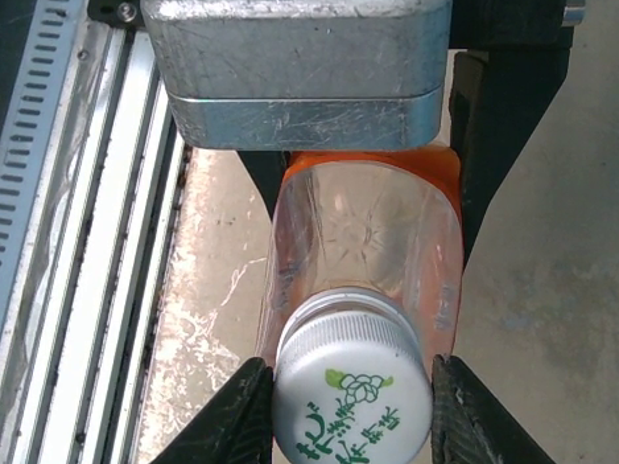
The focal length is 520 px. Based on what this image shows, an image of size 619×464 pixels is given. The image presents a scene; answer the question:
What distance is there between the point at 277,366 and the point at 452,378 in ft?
0.109

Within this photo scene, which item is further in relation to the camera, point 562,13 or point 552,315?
point 552,315

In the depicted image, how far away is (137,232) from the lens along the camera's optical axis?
1.323 ft

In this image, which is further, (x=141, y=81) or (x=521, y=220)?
(x=141, y=81)

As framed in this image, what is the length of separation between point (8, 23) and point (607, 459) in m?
0.568

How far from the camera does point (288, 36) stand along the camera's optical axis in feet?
0.212

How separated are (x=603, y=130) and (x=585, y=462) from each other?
0.788ft

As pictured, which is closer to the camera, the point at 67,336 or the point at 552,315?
the point at 552,315

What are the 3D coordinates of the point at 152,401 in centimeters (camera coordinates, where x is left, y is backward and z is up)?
(11.2, -38.6, -12.1)

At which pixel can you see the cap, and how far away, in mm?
(353, 401), 92 mm

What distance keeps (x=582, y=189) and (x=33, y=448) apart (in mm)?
444

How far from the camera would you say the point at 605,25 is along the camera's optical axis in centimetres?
38.4

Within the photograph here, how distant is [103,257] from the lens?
15.89 inches

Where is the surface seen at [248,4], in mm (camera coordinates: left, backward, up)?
(7, -63, 28)

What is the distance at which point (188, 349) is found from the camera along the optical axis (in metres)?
0.388

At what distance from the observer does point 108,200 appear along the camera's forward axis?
409mm

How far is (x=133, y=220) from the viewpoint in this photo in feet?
1.330

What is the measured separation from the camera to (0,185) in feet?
1.369
